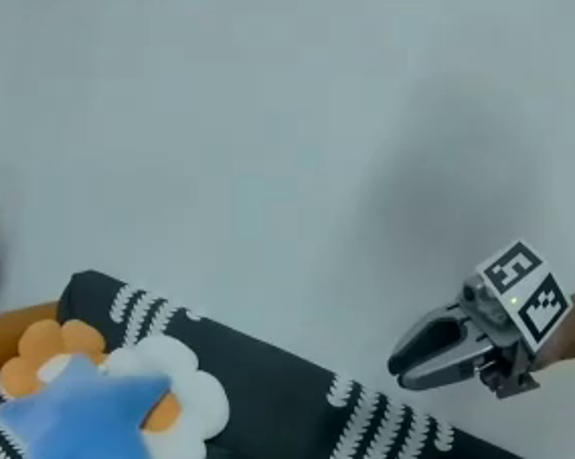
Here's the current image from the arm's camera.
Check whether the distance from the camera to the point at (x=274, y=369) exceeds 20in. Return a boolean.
True
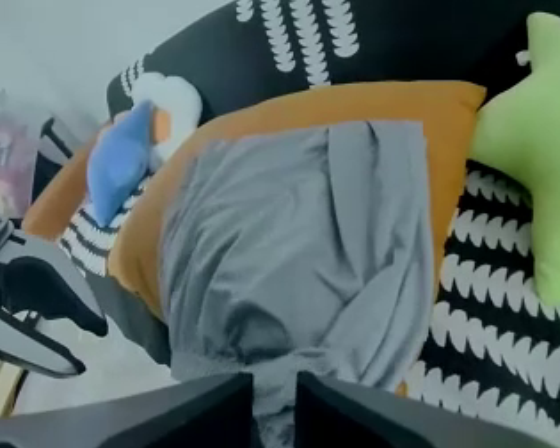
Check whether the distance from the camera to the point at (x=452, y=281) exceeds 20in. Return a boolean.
False
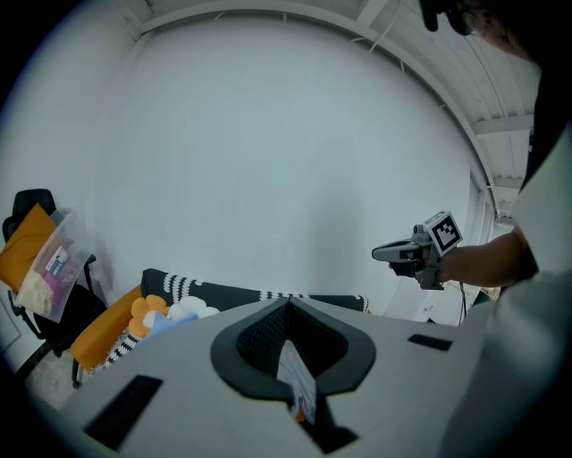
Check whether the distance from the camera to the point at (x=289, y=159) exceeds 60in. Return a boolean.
False
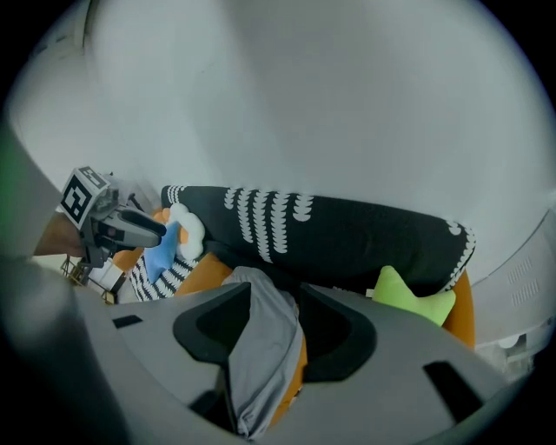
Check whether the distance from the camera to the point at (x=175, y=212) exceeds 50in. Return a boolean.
False
